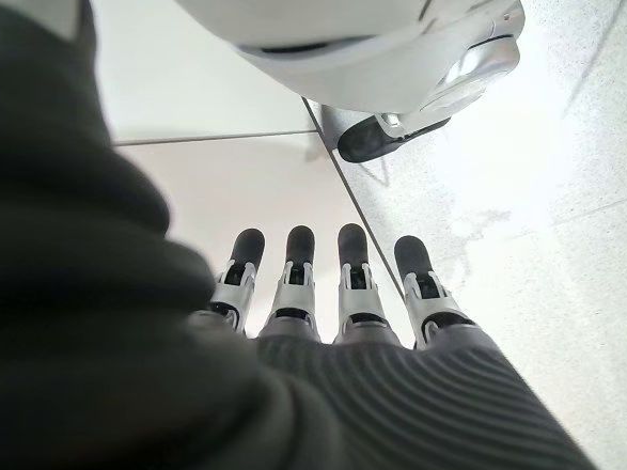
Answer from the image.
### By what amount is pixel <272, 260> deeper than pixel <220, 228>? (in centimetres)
3.7 cm

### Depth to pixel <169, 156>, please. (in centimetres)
22.0 cm

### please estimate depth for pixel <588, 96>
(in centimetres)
45.0 cm

